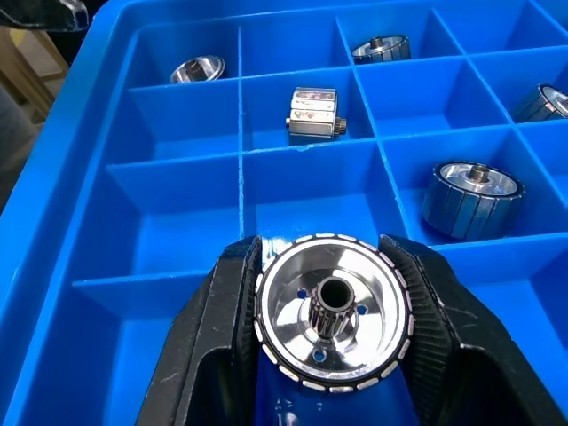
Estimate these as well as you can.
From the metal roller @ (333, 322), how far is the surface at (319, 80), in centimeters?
The Euclidean distance from the metal roller @ (333, 322) to the surface at (319, 80) measures 12.2 centimeters.

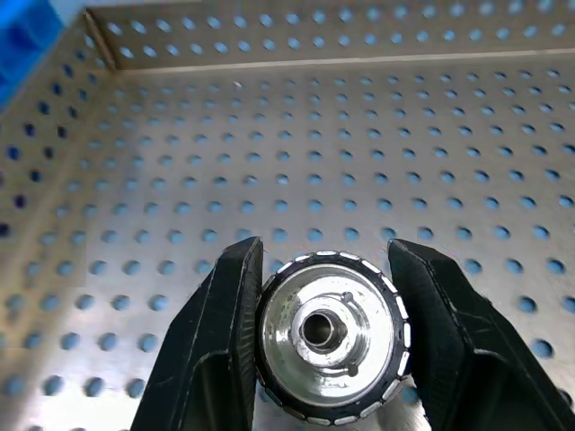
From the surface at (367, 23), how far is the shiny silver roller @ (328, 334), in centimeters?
The Euclidean distance from the surface at (367, 23) to the shiny silver roller @ (328, 334) measures 19.9 centimeters.

